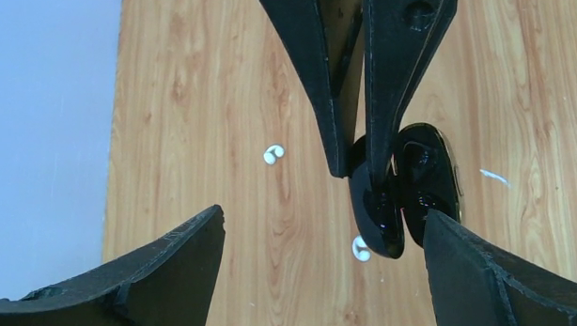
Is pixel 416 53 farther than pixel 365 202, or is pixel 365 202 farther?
pixel 365 202

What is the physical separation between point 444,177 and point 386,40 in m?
0.07

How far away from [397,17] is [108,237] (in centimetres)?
66.8

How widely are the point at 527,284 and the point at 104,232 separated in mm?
699

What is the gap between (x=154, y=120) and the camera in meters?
0.67

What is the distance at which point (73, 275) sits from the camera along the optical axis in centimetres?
63.7

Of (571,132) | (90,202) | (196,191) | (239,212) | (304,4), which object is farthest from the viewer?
(90,202)

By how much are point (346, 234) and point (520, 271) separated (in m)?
0.38

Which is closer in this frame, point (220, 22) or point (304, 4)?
point (304, 4)

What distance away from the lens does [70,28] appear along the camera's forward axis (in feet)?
2.24

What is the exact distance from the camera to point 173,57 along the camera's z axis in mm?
673

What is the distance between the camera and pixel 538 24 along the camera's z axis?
39.6 cm

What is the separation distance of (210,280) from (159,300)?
4.3 cm

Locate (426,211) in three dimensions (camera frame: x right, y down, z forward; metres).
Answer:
(0.056, 0.020, 0.160)

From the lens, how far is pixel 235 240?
54.5 centimetres

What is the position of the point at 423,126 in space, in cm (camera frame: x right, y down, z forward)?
(5.6, -1.5, 16.3)

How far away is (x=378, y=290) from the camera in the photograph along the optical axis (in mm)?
434

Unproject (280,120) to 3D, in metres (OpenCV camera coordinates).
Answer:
(-0.009, -0.056, 0.542)

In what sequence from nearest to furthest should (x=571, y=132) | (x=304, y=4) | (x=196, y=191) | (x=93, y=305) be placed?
1. (x=93, y=305)
2. (x=304, y=4)
3. (x=571, y=132)
4. (x=196, y=191)

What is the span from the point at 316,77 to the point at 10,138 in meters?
0.60

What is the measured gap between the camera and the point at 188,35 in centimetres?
66.3

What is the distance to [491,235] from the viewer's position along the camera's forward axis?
15.14 inches

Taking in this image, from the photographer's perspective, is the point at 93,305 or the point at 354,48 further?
the point at 354,48
